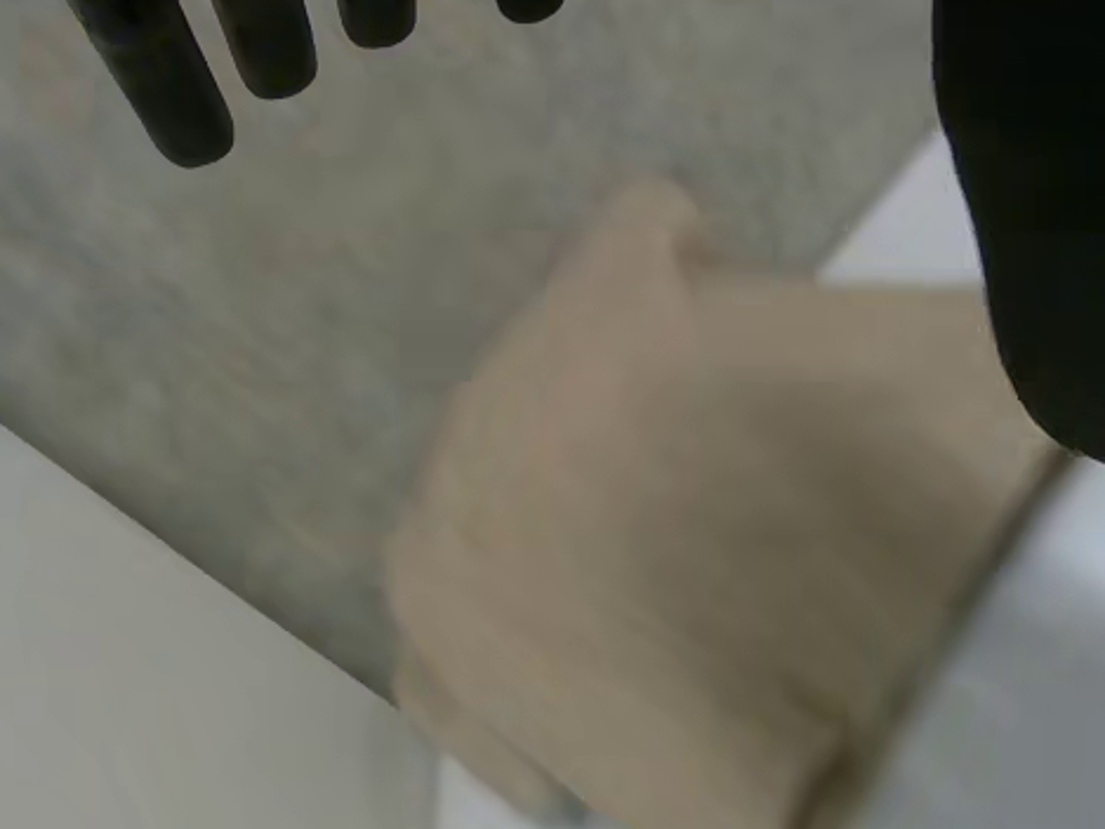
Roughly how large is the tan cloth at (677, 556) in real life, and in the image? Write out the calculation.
Real size ≈ 20.7 cm
Edge pixels: (528, 808), (836, 290)
Size in pixels = √((836 - 528)² + (808 - 290)²) = 603 px
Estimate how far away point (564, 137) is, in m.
0.532
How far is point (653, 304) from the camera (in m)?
0.321
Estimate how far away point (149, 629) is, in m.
0.475
